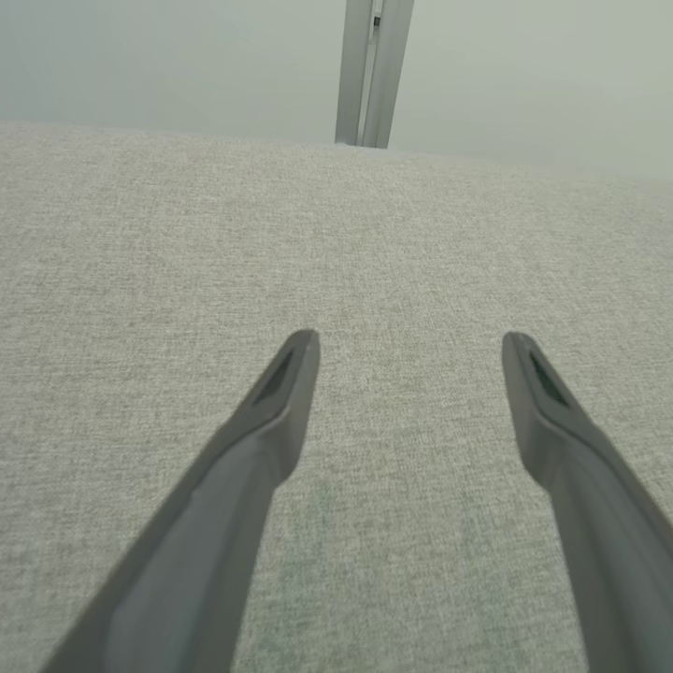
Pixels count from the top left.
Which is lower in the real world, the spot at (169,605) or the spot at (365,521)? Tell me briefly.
It's the spot at (365,521).
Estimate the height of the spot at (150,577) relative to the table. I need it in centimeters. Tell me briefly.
It's 7.2 centimeters up.
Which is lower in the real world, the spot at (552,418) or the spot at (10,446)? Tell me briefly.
The spot at (10,446) is lower.
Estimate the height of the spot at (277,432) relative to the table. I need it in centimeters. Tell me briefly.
Its height is 6.7 centimeters.
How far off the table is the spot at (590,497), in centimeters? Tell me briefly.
It's 8.2 centimeters up.
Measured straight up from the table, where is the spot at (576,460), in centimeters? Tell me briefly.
It's 8.1 centimeters up.
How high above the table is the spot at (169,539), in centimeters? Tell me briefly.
It's 7.2 centimeters up.
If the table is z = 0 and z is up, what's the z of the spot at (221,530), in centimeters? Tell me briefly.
Its height is 6.9 centimeters.
